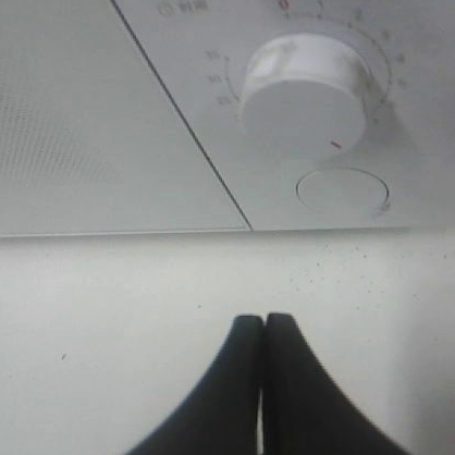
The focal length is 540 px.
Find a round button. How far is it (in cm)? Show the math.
Location: (352, 193)
Opposite edges: (297, 192), (388, 192)
Span in the image = 388 - 297 = 91 px
Actual span ~ 3.2 cm
Depth = focal length * actual span / span in the image = 540 * 3.2 / 91 = 19.0 cm
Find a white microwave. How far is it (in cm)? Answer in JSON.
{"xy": [105, 101], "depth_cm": 17.3}
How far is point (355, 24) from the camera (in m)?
0.14
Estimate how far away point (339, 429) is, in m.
0.07
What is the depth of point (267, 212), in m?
0.22
